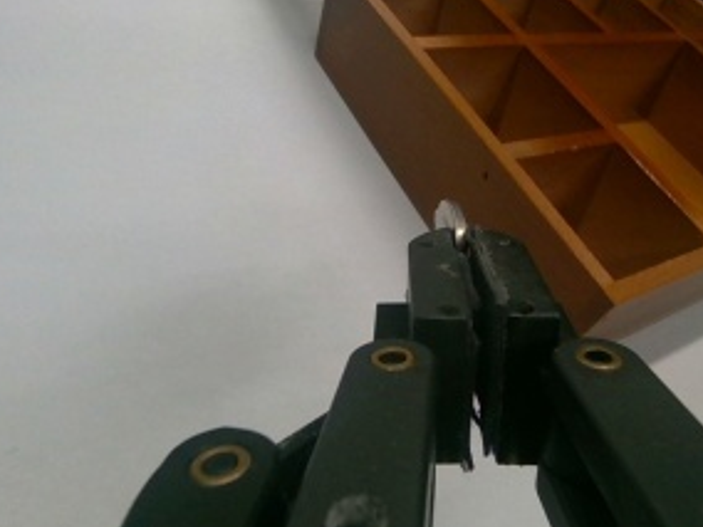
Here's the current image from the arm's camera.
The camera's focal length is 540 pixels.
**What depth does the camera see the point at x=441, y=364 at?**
roughly 78 millimeters

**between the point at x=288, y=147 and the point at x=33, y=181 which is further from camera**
the point at x=288, y=147

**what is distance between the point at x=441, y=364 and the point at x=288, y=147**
roughly 172 millimeters

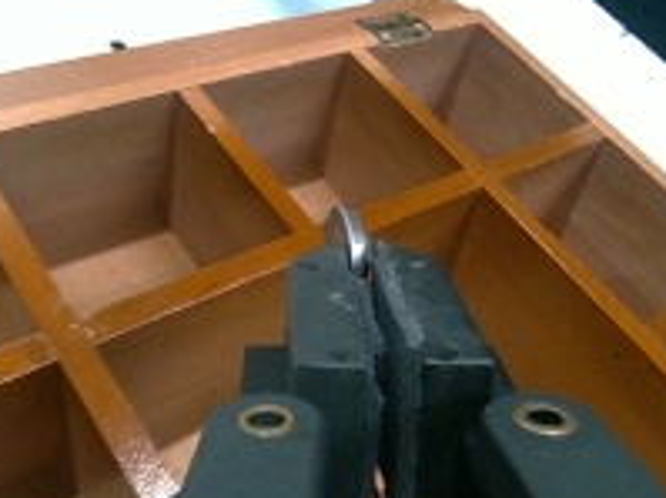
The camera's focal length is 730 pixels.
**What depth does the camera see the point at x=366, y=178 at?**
roughly 249 millimeters

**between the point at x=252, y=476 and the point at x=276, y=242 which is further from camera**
the point at x=276, y=242

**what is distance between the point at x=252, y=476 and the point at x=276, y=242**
roughly 114 millimeters

